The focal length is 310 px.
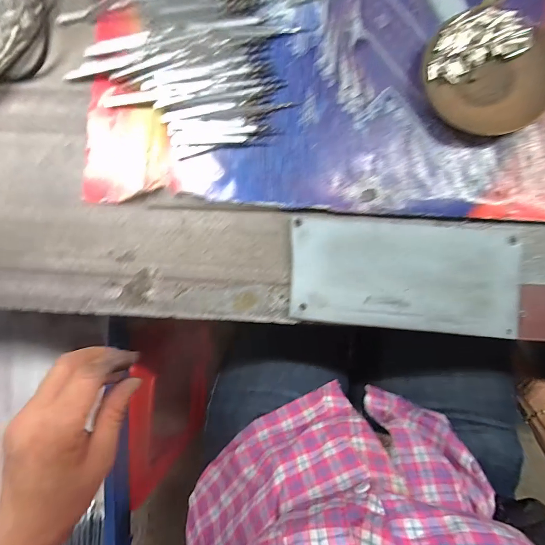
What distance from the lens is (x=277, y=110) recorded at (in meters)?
0.30

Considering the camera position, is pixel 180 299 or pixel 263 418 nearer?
pixel 180 299

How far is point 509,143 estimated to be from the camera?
296 millimetres

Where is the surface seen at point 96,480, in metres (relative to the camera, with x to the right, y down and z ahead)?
(-0.122, 0.144, 0.208)

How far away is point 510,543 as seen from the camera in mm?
226

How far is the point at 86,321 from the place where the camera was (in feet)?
1.51

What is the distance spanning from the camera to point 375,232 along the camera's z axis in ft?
0.94

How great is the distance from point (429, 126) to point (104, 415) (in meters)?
0.37

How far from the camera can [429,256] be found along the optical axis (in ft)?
0.95

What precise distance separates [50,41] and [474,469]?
0.62m

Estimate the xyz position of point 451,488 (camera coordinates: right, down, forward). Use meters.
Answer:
(0.171, 0.208, 0.309)

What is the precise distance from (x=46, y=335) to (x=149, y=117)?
1.195 feet

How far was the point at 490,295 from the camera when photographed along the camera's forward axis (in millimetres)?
283

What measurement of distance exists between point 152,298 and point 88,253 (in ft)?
0.26

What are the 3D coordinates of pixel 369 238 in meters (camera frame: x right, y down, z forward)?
(0.088, -0.032, 0.287)

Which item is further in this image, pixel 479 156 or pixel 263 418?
pixel 263 418

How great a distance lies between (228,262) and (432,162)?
0.21 metres

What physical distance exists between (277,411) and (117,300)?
227 millimetres

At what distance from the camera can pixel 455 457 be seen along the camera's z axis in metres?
0.35

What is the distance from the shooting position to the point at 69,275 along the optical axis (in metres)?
0.29
